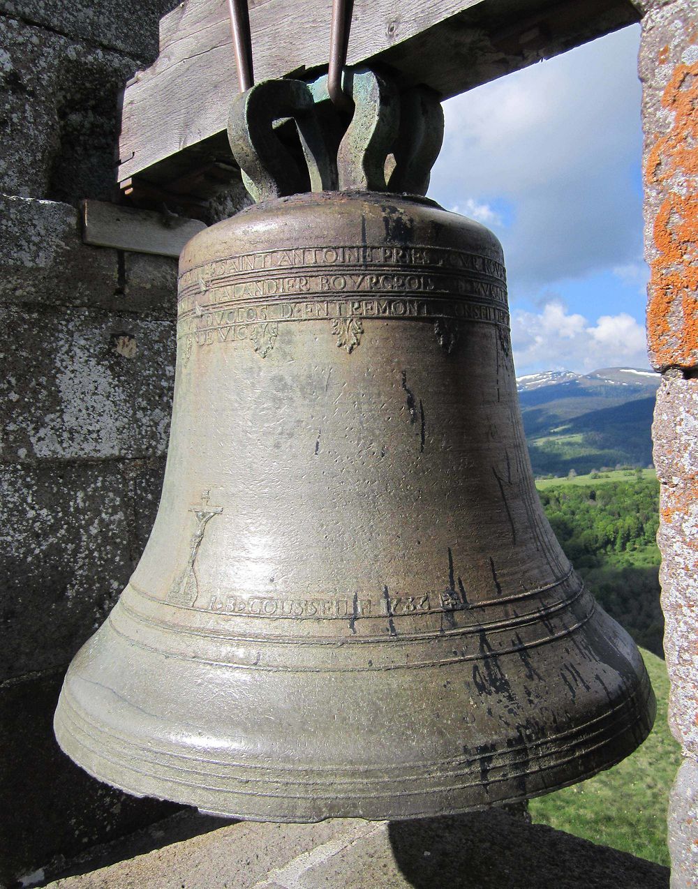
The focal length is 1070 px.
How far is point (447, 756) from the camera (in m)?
1.08
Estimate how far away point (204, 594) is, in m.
1.21
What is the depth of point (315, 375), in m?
1.21
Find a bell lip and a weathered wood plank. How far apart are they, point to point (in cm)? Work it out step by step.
Bell lip: at (334, 786), depth ≈ 107.5 cm
Weathered wood plank: at (136, 229), depth ≈ 174.0 cm
Offset in the image plane ≈ 76.7 cm
Depth offset = 174.0 − 107.5 = 66.5 cm
Total distance = √(offset in the image plane² + depth offset²) = √(76.7² + 66.5²) = 101.5 cm
